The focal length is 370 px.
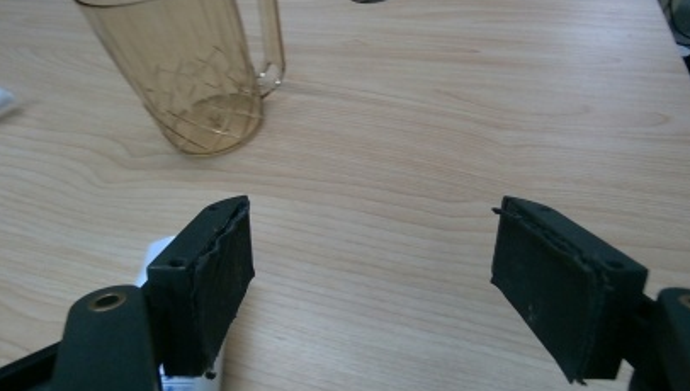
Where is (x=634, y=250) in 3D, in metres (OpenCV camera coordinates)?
(0.136, 0.026, 0.174)

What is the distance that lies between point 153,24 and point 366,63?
161 mm

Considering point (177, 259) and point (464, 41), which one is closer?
point (177, 259)

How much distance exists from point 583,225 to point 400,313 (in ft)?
0.341

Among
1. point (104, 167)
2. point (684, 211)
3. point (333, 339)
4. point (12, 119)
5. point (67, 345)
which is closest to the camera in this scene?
point (67, 345)

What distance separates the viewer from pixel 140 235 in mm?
207

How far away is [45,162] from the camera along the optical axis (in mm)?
256

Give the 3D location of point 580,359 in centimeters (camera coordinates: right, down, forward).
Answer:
(4.4, 3.1, 6.9)

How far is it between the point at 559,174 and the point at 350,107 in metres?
0.138

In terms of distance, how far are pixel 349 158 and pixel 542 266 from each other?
160 mm

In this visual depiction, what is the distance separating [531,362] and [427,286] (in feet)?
0.165

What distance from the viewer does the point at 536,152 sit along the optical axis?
0.219 m

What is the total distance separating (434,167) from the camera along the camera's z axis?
8.61 inches

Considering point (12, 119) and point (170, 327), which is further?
point (12, 119)

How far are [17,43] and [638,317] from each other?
540 millimetres

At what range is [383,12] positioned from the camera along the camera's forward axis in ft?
1.138

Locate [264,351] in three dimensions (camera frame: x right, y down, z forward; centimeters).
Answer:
(-3.5, 6.8, 16.1)

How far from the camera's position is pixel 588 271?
6.6 cm

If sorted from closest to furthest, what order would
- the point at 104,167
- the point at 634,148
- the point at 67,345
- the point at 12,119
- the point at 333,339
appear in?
1. the point at 67,345
2. the point at 333,339
3. the point at 634,148
4. the point at 104,167
5. the point at 12,119

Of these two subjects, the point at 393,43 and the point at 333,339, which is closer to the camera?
the point at 333,339

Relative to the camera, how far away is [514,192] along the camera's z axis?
202mm

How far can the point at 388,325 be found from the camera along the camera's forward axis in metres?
0.163

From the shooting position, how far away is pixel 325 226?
0.199 metres
